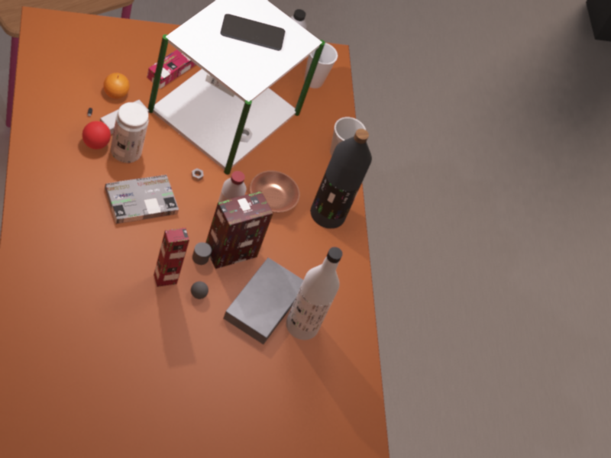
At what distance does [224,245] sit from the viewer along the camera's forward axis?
9.289 ft

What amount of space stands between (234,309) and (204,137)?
0.496 meters

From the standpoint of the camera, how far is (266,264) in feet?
9.535

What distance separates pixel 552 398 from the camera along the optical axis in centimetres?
405.1

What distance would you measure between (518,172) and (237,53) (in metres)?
1.876

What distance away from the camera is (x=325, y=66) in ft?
10.511

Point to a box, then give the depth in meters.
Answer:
(238, 229), 2.798 meters

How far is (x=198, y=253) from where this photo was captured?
2.878m

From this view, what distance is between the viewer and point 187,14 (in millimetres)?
4616

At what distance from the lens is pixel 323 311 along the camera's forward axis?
2.762 m

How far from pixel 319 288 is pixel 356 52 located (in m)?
2.158

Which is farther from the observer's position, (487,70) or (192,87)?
(487,70)

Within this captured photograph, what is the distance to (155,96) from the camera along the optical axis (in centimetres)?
306.8

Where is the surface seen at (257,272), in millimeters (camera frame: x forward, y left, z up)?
(2888, 108, -99)

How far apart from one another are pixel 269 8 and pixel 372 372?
896 mm

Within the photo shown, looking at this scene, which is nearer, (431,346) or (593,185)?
(431,346)

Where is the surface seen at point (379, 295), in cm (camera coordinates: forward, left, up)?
(411.9, -23.7, -21.5)
